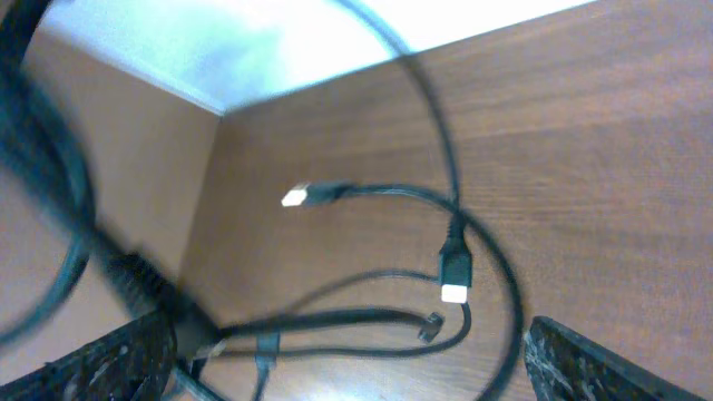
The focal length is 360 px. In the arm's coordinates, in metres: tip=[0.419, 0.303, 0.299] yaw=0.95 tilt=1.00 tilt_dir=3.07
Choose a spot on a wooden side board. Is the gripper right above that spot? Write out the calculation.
Wooden side board: pixel (575, 89)
Spot straight below the gripper: (574, 338)
Error right in the picture ≈ 0.047 m
Error up in the picture ≈ 0.242 m
Picture right, in the arm's axes = (cos(yaw), sin(yaw)) = (cos(0.95), sin(0.95)) = (0.582, 0.813)
Picture up, in the arm's axes = (-sin(yaw), cos(yaw)) = (-0.813, 0.582)
Move = error right × picture right + error up × picture up = 0.047 × (0.582, 0.813) + 0.242 × (-0.813, 0.582) = (-0.169, 0.179) m
Target = tip + move = (0.419, 0.303) + (-0.169, 0.179) = (0.250, 0.482) m
Distance to move = √((-0.169)² + 0.179²) = 0.246 m
Lined up (within 0.02 m)? 0.246 ≥ 0.02, so no
